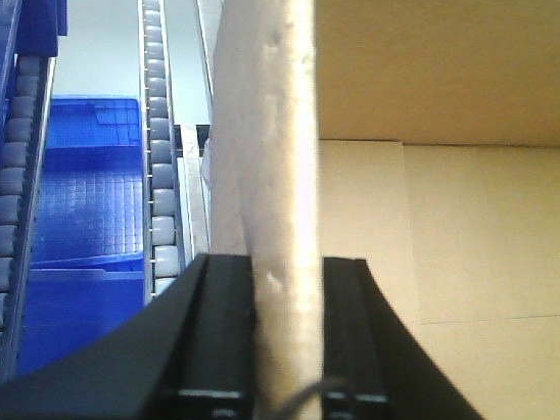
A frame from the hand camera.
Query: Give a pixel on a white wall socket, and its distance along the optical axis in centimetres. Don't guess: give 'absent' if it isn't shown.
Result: absent
Query: Taking 30 centimeters as the threshold, is the roller track at 159,161 beyond it from the camera? (Y/N)
Don't guess: give 'absent' if it isn't shown.
Result: Y
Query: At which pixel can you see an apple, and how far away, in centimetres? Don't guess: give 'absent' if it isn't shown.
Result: absent
